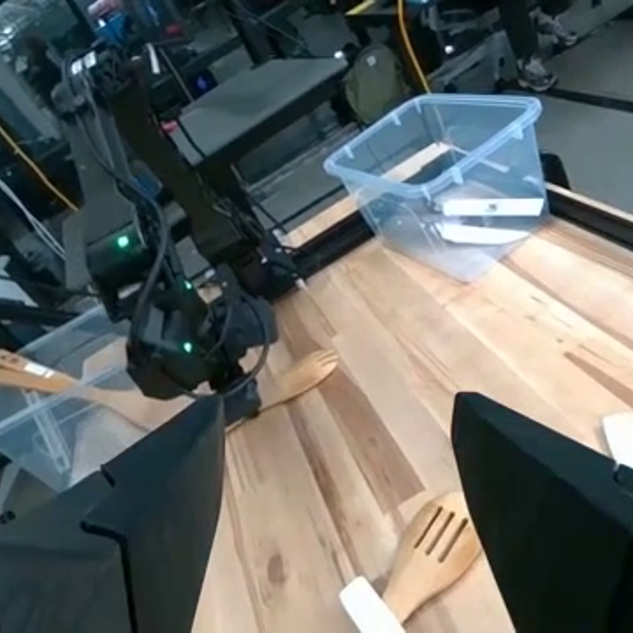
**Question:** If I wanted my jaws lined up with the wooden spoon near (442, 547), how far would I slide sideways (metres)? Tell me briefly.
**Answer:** Estimate: 0.105 meters to the right.

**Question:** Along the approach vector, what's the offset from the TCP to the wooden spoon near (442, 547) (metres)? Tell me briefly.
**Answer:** Roughly 0.256 meters.

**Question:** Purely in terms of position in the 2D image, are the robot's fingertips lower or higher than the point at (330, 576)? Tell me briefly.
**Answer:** The robot's fingertips are higher in the 2D image.

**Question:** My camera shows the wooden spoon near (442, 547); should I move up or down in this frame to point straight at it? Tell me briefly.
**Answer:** Down from the camera's view.

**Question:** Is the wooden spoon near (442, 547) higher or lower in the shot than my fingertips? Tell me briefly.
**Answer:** The wooden spoon near (442, 547) is lower in the shot.

